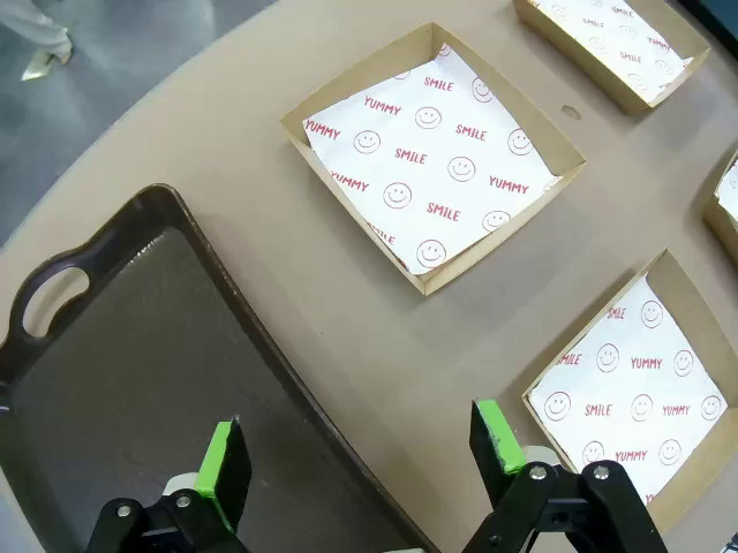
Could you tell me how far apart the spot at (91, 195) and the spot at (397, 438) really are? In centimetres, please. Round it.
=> 30 centimetres
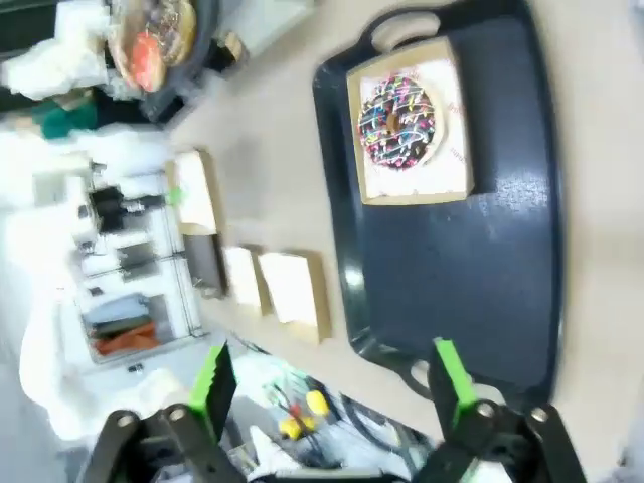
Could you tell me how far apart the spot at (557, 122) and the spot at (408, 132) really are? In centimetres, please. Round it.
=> 13 centimetres
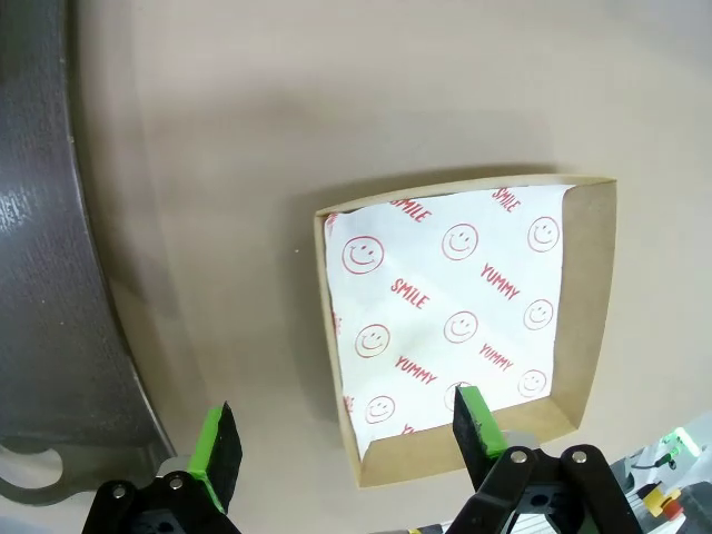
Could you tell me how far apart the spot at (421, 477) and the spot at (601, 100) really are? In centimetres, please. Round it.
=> 22 centimetres
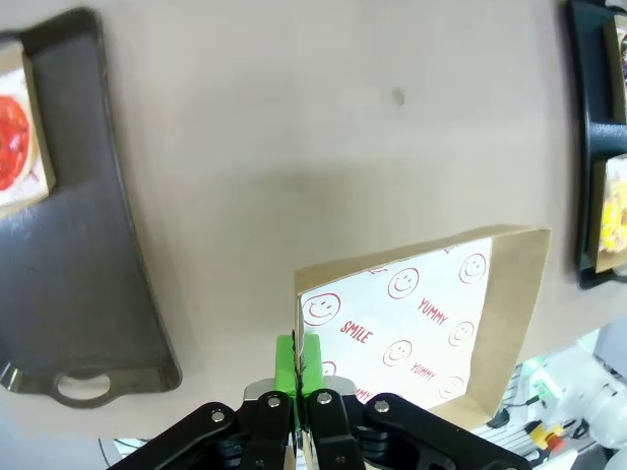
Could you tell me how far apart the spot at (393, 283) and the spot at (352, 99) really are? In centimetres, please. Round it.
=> 22 centimetres
